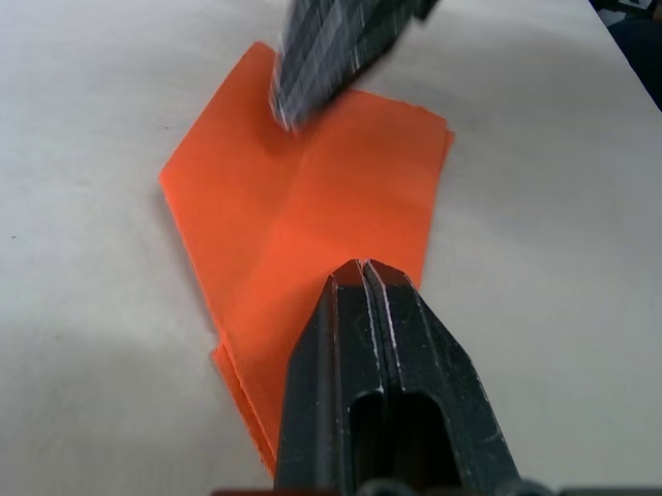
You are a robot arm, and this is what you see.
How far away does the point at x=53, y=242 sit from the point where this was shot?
9.6 cm
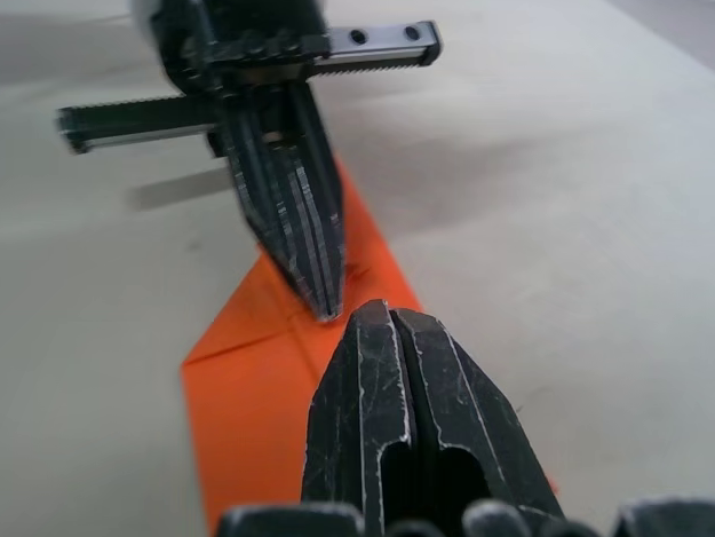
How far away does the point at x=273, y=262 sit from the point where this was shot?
13.6 cm
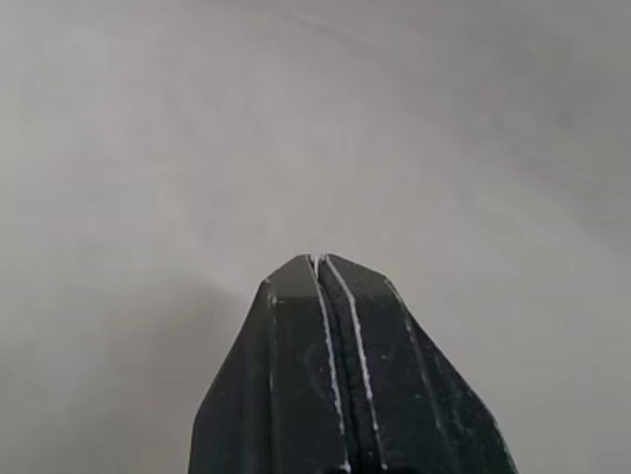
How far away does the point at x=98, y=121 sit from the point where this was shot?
13.1 cm
